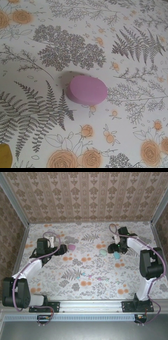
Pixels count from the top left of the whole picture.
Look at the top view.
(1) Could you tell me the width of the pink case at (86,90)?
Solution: 58 mm or so.
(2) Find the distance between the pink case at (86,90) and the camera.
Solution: About 234 mm from the camera.
